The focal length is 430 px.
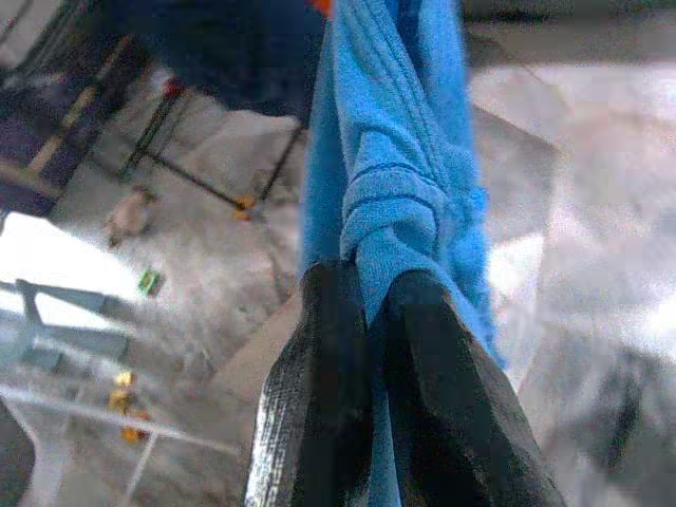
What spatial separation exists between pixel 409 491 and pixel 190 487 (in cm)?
104.4

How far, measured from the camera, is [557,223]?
0.794m

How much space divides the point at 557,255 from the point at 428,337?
2.626 ft

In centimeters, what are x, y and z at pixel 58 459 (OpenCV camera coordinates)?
(-41.7, 30.5, 63.0)

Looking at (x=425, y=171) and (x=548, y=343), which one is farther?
(x=548, y=343)

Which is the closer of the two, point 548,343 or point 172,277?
point 548,343

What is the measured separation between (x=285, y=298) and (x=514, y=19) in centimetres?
84.2

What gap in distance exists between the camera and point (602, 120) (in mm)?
832

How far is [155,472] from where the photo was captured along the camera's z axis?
99.7cm

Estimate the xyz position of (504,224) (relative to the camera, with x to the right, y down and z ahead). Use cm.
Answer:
(32.3, -5.9, 83.6)

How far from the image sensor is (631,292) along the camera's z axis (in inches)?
27.40

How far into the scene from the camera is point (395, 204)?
9.1 cm

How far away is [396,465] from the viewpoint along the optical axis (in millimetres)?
69

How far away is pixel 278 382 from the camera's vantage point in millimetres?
65

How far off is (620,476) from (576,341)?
198mm

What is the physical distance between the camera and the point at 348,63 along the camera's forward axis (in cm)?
10.7

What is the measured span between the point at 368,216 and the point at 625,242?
0.805m

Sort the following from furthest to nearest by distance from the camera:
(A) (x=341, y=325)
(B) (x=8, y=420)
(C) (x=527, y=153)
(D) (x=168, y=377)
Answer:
(D) (x=168, y=377) → (C) (x=527, y=153) → (B) (x=8, y=420) → (A) (x=341, y=325)

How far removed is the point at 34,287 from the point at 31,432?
0.652 meters

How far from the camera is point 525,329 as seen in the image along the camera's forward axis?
74.2 cm

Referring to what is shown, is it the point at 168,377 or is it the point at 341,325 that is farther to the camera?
the point at 168,377

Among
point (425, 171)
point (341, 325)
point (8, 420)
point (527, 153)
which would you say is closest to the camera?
point (341, 325)

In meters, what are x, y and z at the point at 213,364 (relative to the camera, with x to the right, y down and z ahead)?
(-0.309, 0.271, 1.044)
